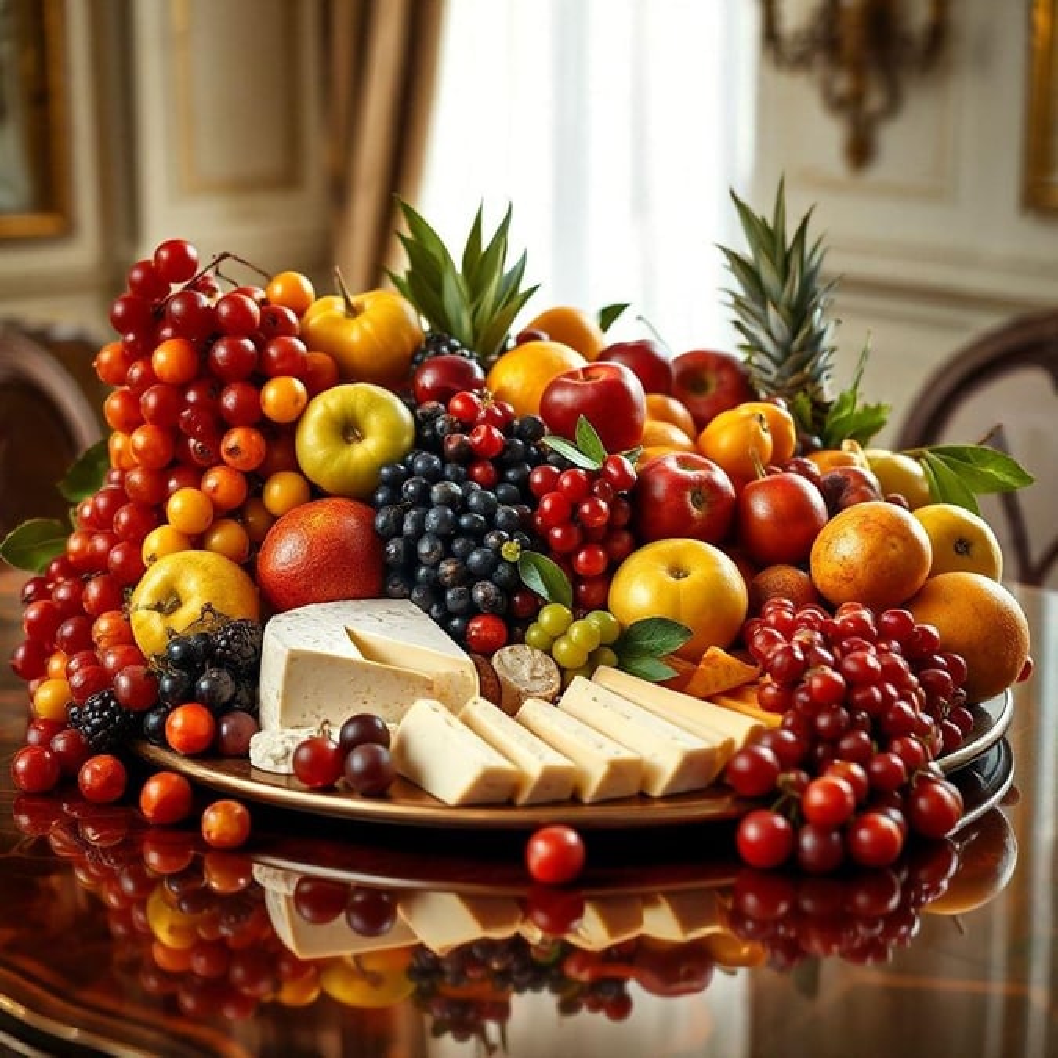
Q1. Tell me the distance from the camera to the point at (660, 624). I need it in metres. Format: JSON
A1. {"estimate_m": 1.43}

Q2. Tell me the distance from the viewpoint to the yellow apple at (682, 591). I need it in metres. Format: JSON
A2. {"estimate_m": 1.44}

Q3. How much distance separates the camera from the brass serving plate (metres)? Format: JSON
A3. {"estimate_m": 1.30}

